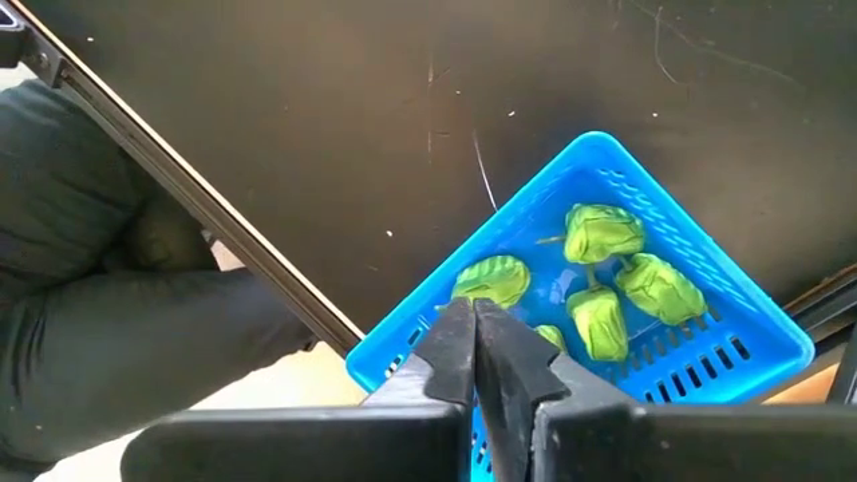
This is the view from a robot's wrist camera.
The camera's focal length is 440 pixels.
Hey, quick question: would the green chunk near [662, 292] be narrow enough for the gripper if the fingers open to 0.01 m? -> no
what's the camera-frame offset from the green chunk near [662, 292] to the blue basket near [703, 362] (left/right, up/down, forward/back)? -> 0.015 m right, 0.030 m down and 0.006 m back
